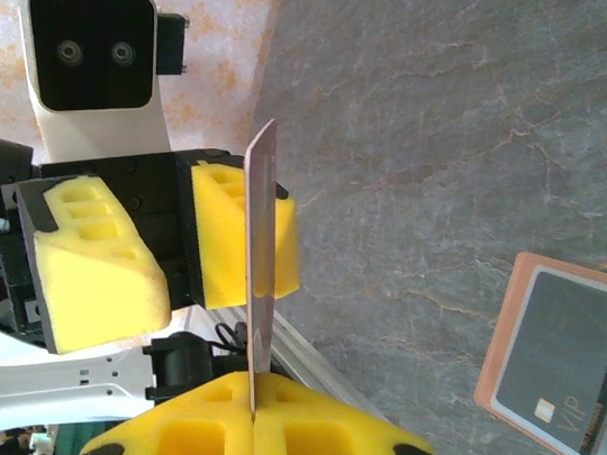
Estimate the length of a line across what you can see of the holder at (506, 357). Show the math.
Actual span: about 10.8 cm
Edges: (543, 256), (543, 445)
Span in the image = 445 - 256 = 189 px
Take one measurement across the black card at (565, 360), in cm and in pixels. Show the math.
Actual span: about 8.6 cm
Edges: (542, 430), (590, 286)
Span in the image = sqrt((590 - 542)^2 + (430 - 286)^2) = 152 px
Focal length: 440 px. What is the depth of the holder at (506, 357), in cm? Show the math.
Depth = focal length * actual span / span in the image = 440 * 10.8 / 189 = 25.1 cm
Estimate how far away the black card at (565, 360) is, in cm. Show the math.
Depth = focal length * actual span / span in the image = 440 * 8.6 / 152 = 24.9 cm
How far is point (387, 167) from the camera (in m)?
0.403
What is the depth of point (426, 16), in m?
0.383
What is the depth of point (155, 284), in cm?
10.7
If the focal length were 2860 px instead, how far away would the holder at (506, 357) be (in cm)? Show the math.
Depth = focal length * actual span / span in the image = 2860 * 10.8 / 189 = 163.4 cm
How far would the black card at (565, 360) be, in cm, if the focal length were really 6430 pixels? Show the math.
Depth = focal length * actual span / span in the image = 6430 * 8.6 / 152 = 363.8 cm
